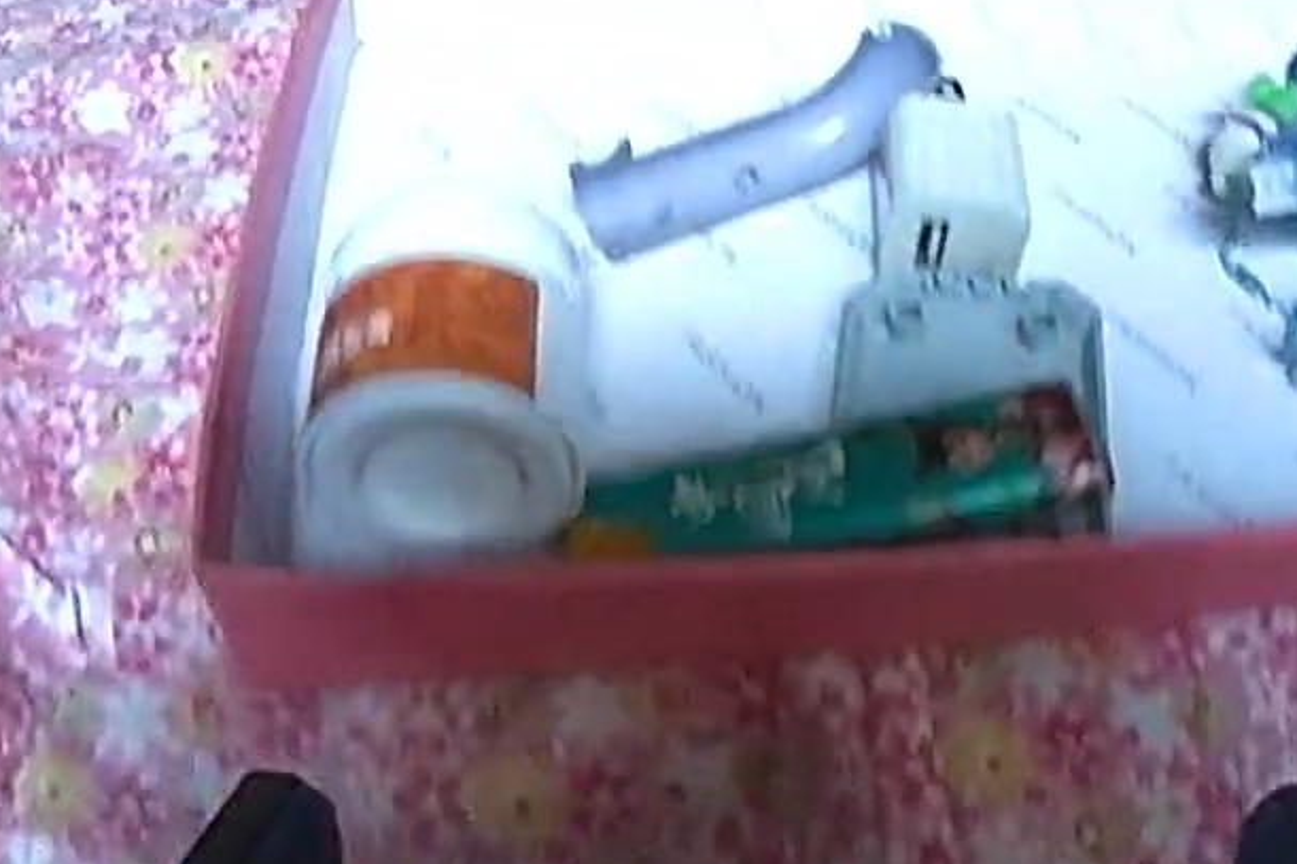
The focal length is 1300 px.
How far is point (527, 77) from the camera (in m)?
0.274
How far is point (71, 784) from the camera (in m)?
0.162
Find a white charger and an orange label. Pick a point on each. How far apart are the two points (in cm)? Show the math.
White charger: pixel (954, 192), depth ≈ 22.1 cm
Orange label: pixel (436, 325), depth ≈ 17.1 cm
Gap in the image plane ≈ 8.1 cm
Depth gap = 22.1 − 17.1 = 5.0 cm
Total distance = √(gap in the image plane² + depth gap²) = √(8.1² + 5.0²) = 9.5 cm
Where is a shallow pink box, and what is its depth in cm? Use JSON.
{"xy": [986, 616], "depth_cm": 18.6}
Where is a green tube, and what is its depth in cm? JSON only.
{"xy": [837, 489], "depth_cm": 18.8}
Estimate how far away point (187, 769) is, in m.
0.171
